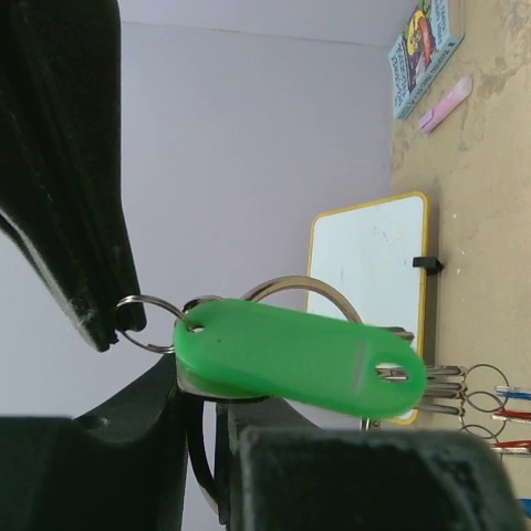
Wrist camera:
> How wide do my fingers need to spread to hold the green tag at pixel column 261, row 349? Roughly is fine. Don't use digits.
two centimetres
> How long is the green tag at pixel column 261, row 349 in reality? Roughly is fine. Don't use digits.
five centimetres
